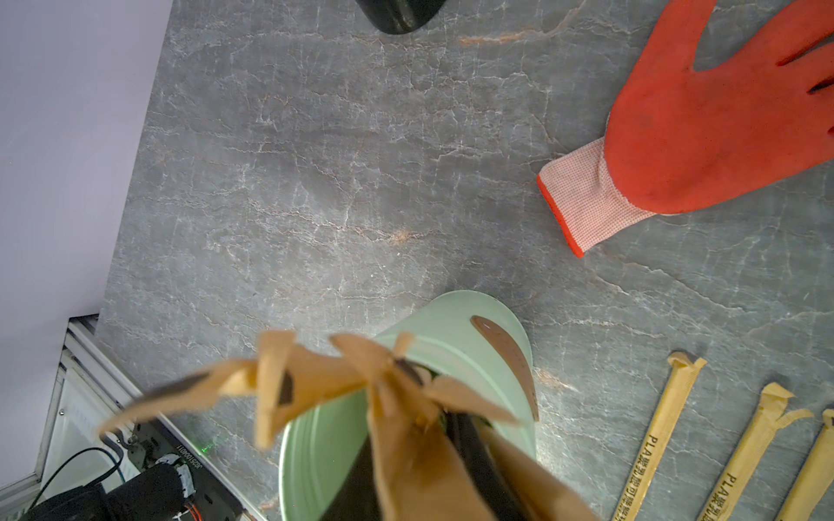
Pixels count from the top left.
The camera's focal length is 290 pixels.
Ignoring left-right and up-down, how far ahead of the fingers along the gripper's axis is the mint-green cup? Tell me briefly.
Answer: Still 29 millimeters.
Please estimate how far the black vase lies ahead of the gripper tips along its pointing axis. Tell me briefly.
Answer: The black vase: 247 millimeters.
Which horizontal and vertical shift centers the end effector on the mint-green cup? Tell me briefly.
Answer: That's 47 millimeters to the left and 53 millimeters down.
